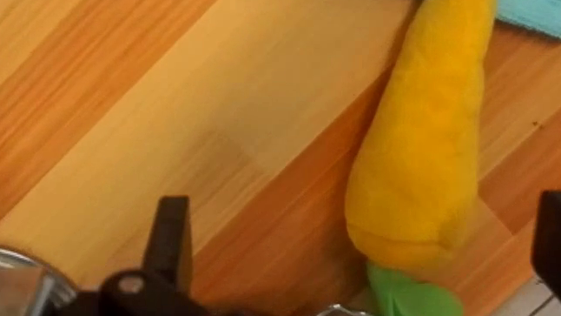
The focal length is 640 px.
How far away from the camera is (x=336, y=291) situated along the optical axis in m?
0.253

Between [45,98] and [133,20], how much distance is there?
0.039 metres

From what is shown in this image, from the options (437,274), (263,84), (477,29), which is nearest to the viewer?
(477,29)

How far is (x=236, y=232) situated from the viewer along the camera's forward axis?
0.237m

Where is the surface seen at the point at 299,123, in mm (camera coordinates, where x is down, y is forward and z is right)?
(-13, 228, 6)

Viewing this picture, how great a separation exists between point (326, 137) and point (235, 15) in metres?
0.055

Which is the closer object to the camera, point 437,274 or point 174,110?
point 174,110

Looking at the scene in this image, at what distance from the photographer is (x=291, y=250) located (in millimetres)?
244

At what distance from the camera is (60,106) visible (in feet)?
0.690

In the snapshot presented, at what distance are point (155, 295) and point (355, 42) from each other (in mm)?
138

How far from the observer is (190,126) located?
221mm

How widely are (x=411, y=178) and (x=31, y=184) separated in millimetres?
128

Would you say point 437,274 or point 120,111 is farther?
point 437,274

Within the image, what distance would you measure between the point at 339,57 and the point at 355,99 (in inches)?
0.65

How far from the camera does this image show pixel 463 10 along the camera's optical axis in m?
0.199

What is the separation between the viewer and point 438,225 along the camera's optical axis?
0.201m

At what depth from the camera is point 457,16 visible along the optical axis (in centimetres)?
19.9

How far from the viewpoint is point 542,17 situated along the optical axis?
0.223 metres

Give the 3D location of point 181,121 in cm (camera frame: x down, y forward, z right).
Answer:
(-1.3, 22.0, -3.4)

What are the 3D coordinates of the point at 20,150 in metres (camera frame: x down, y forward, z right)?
(-0.003, 0.213, -0.088)

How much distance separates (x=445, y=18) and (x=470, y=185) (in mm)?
53

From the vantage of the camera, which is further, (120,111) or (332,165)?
(332,165)

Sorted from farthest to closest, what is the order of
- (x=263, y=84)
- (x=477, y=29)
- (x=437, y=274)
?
1. (x=437, y=274)
2. (x=263, y=84)
3. (x=477, y=29)
